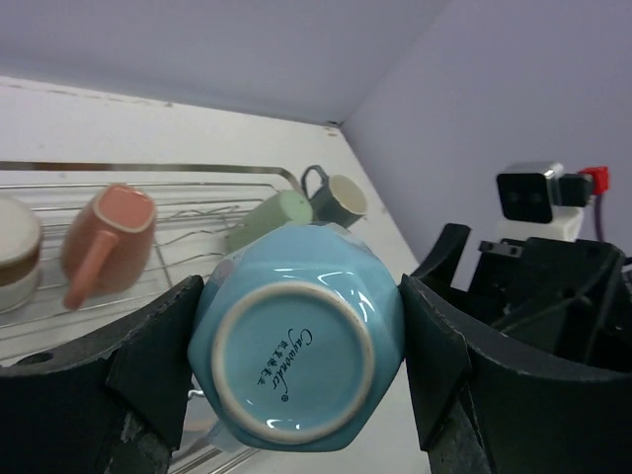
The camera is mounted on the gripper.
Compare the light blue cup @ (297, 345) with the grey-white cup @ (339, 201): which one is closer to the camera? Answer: The light blue cup
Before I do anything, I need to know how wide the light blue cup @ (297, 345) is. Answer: 6.7 centimeters
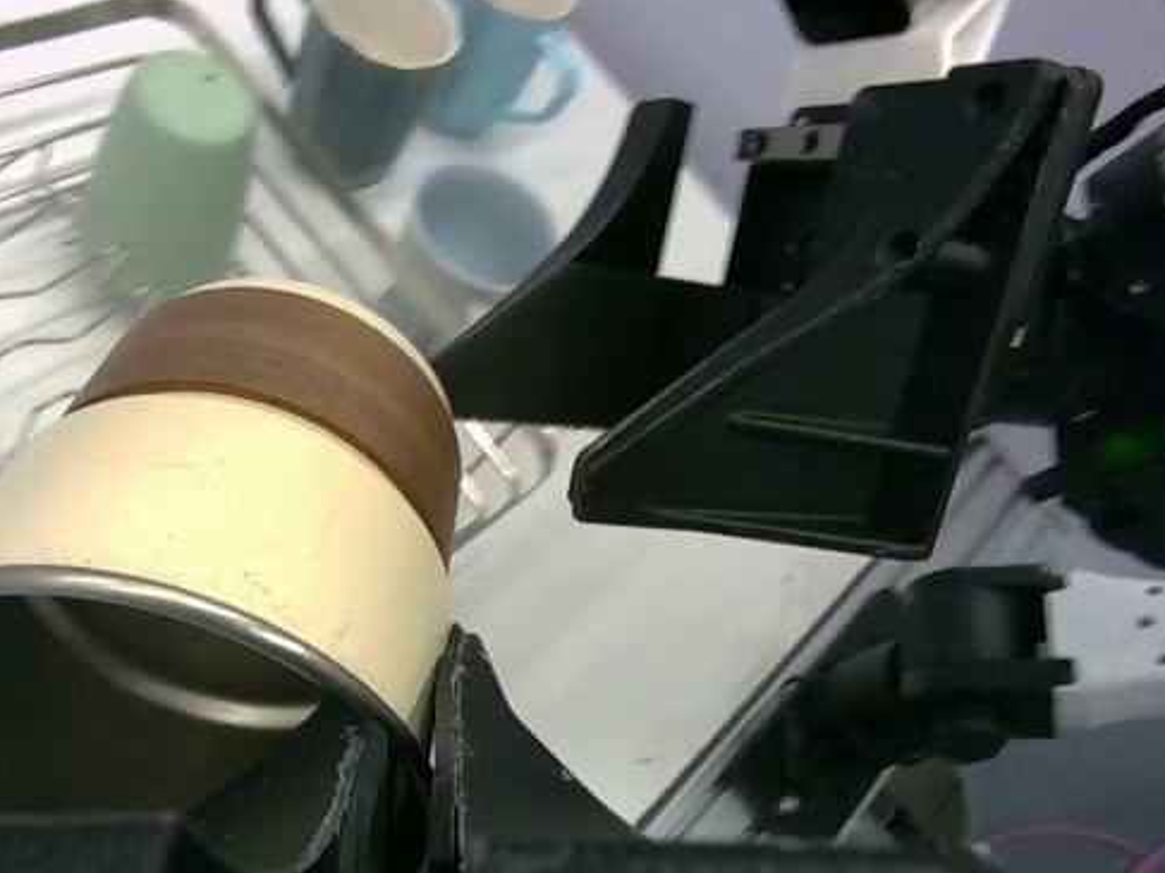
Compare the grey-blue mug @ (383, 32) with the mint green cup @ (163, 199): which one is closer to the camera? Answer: The mint green cup
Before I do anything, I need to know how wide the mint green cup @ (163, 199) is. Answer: 6.6 centimeters
